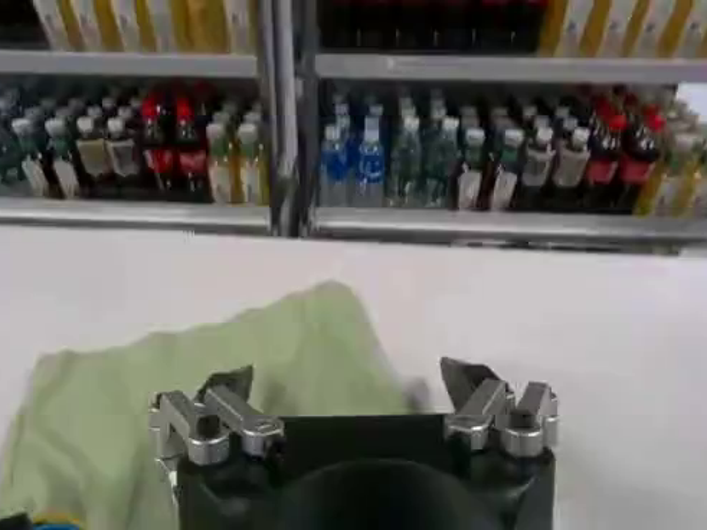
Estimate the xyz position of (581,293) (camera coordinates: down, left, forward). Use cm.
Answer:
(1.7, -13.3, 28.3)

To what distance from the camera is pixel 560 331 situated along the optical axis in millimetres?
257

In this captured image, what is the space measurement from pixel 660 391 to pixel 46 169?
1244 millimetres

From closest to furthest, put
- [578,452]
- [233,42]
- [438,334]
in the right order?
[578,452] → [438,334] → [233,42]

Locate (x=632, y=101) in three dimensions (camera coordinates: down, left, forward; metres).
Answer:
(-0.365, -0.624, 1.085)

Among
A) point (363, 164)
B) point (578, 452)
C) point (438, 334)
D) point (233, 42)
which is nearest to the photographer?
point (578, 452)

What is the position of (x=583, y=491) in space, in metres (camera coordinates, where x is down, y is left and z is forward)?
(0.089, -0.090, 0.187)

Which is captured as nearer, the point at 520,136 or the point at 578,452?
the point at 578,452

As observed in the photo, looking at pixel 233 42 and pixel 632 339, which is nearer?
pixel 632 339

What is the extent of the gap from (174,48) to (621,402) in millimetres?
985

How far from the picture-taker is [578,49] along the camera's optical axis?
92.5cm

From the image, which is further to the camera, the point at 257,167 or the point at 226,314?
the point at 257,167

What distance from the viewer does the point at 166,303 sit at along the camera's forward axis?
264 millimetres

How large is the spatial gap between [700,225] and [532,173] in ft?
1.242

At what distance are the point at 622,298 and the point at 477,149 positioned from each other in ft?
2.594

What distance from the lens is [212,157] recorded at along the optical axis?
1054 mm

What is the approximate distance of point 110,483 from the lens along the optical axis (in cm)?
17.9

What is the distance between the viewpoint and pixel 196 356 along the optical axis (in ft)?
0.766

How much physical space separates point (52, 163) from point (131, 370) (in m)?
1.085

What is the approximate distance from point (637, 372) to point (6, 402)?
299 mm

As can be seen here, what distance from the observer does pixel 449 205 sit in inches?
43.58

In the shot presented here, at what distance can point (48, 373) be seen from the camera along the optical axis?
8.72 inches

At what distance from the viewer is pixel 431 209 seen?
1104 mm
